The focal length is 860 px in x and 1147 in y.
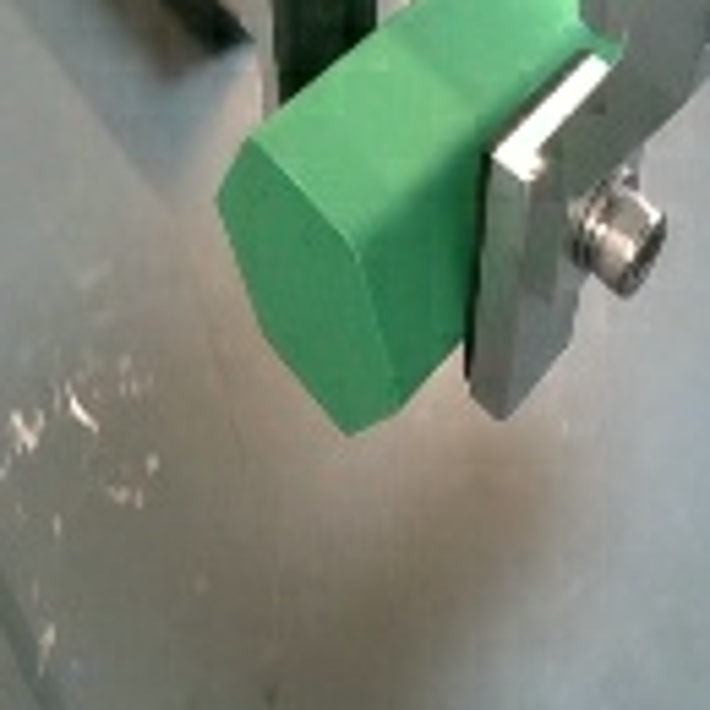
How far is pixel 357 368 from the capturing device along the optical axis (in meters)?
0.126

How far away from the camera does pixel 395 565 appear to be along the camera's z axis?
0.216 meters

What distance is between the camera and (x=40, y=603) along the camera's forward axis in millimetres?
209

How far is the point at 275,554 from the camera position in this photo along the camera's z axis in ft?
0.711

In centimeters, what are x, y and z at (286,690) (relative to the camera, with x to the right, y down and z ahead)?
(-1.6, 6.0, 19.9)

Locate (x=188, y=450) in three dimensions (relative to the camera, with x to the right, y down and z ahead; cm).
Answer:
(-4.5, 2.0, 23.1)

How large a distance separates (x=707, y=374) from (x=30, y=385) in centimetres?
19.5

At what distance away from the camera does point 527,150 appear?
10.6cm

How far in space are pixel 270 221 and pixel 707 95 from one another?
0.242 m

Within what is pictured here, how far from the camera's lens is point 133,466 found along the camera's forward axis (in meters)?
0.228

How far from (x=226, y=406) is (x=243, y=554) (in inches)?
1.40

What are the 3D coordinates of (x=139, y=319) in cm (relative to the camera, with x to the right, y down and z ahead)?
(-6.3, -0.8, 25.3)

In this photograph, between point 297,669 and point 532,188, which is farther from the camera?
point 297,669

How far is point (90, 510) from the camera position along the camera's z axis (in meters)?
0.222

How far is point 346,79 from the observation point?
0.393ft

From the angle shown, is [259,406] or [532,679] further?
[259,406]

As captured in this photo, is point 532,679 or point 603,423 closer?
point 532,679

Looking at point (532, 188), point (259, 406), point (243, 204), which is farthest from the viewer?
point (259, 406)

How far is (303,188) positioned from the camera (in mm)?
112

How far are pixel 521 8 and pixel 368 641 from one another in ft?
0.401

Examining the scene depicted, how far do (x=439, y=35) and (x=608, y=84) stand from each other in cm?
2.9

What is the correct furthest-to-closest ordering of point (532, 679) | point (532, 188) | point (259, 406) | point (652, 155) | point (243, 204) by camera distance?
point (652, 155), point (259, 406), point (532, 679), point (243, 204), point (532, 188)

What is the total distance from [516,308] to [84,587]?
138 mm
